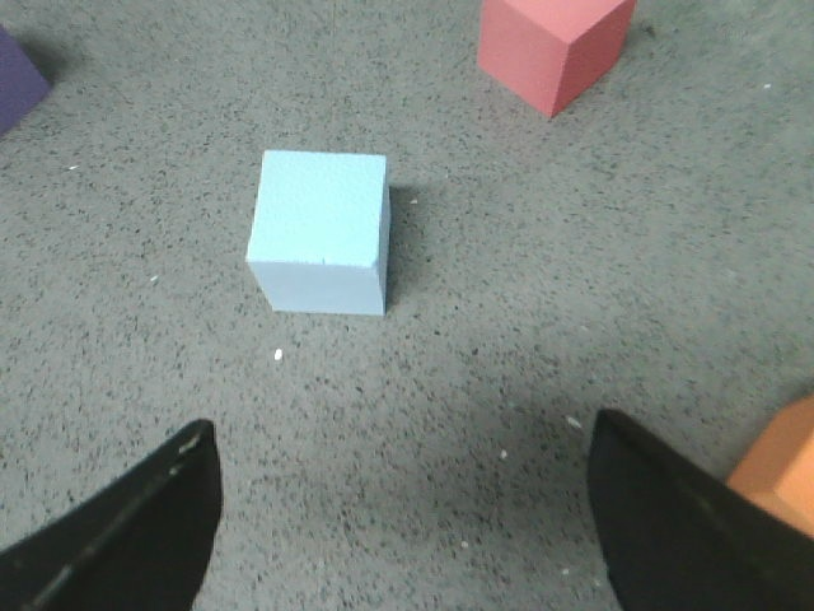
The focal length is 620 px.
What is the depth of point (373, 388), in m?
0.317
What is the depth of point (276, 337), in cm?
33.0
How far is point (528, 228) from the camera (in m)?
0.350
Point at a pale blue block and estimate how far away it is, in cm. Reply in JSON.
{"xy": [318, 232], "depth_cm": 28.5}
